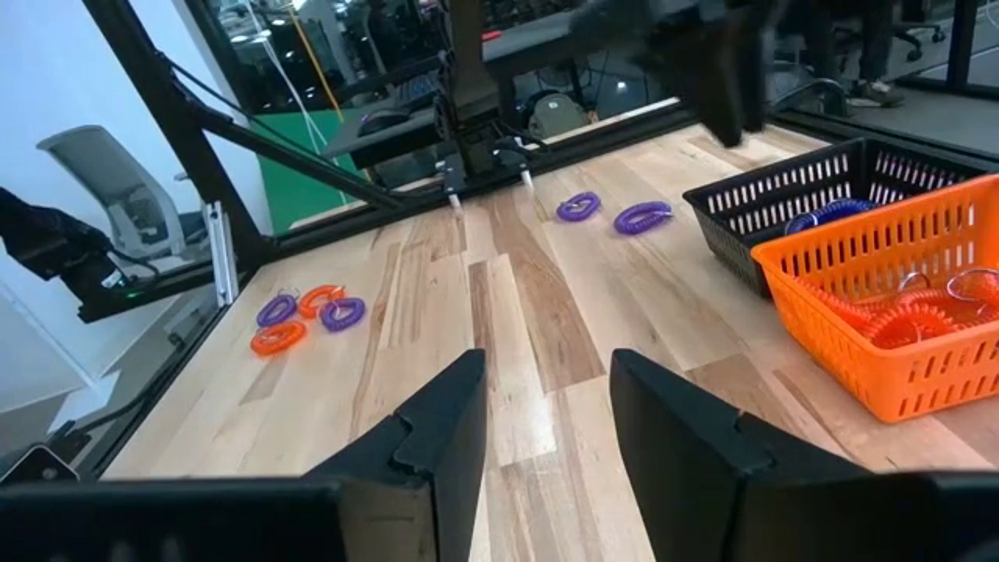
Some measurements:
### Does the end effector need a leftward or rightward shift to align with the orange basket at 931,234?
right

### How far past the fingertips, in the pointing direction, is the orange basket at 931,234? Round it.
roughly 20 cm

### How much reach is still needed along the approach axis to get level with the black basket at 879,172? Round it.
roughly 30 cm

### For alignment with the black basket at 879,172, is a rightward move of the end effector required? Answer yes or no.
yes

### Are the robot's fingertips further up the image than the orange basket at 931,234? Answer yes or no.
no

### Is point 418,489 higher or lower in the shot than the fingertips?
lower

